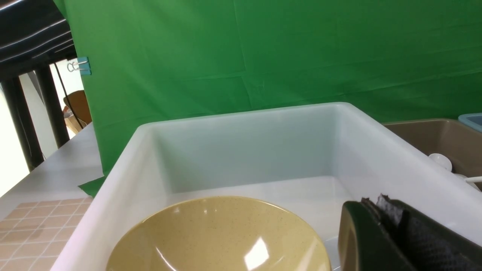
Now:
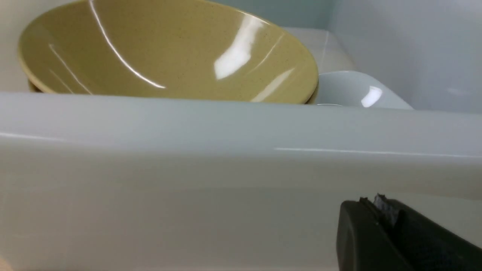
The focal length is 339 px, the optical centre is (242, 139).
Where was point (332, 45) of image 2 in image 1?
[339, 191]
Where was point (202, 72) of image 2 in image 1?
[234, 256]
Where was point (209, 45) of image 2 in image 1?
[237, 231]
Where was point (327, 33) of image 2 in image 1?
[333, 178]
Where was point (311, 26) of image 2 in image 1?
[318, 174]
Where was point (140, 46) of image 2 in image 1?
[184, 244]
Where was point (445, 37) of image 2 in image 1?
[424, 205]
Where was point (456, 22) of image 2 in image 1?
[429, 195]
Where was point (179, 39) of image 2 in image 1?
[213, 231]
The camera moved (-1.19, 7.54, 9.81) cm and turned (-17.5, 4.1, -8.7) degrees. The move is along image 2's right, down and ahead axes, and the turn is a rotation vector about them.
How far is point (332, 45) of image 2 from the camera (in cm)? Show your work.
In image 1: (339, 191)
Lens distortion: small
Corrected for the turn = (339, 191) rotated by (17.5, -4.1, 8.7) degrees = (312, 99)
Disparity in y = 99 - 45 = 54 px
Pixels from centre = 99 - 139 = -40 px
Depth = (focal length · move down - pixels from centre · move ahead) / disparity = (339 · 7.54 - (-40) · 9.81) / 54 = (2556.06 - (-392.4)) / 54 = 2948.46 / 54 = 54.6 cm
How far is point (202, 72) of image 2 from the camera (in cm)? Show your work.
In image 1: (234, 256)
Lens distortion: small
Corrected for the turn = (234, 256) rotated by (17.5, -4.1, 8.7) degrees = (201, 145)
Disparity in y = 145 - 72 = 73 px
Pixels from centre = 145 - 139 = 6 px
Depth = (focal length · move down - pixels from centre · move ahead) / disparity = (339 · 7.54 - 6 · 9.81) / 73 = (2556.06 - 58.86) / 73 = 2497.2 / 73 = 34.2 cm
